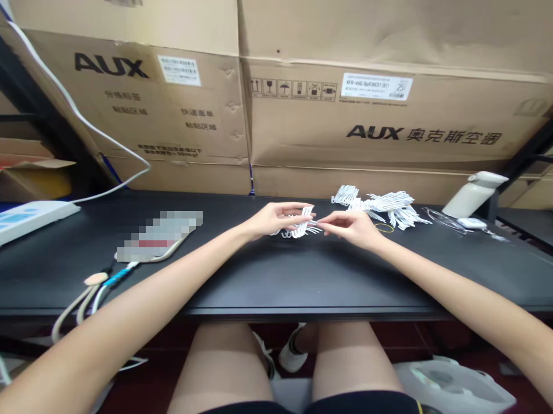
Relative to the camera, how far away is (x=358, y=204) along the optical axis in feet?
1.466

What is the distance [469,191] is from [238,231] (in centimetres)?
60.8

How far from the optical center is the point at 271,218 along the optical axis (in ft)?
1.021

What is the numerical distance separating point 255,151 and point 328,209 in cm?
29.4

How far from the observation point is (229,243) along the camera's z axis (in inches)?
11.25

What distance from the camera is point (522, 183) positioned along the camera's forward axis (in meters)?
0.460

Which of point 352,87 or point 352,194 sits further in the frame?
point 352,194

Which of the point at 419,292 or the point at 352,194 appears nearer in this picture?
the point at 419,292

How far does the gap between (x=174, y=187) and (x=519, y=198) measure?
1.148 meters

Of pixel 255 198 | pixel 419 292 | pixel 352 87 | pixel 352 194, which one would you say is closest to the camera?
pixel 419 292

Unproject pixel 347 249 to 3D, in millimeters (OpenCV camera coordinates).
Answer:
(149, 117, 359)

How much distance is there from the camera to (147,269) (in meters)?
0.333

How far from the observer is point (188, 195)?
61.1 centimetres

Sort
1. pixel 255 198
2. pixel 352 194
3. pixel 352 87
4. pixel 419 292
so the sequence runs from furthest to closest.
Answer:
pixel 255 198, pixel 352 194, pixel 352 87, pixel 419 292

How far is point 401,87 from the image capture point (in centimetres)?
33.8

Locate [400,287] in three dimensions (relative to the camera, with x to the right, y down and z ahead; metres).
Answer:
(0.198, 0.171, 0.261)

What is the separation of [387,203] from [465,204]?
0.266 meters

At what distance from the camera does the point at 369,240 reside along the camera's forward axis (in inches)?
10.51

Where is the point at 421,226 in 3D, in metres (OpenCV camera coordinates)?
(0.376, 0.067, 0.414)

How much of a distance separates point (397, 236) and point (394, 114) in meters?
0.372

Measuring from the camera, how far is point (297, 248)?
36.7 cm

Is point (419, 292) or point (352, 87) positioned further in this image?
point (352, 87)

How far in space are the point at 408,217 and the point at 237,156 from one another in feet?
1.580
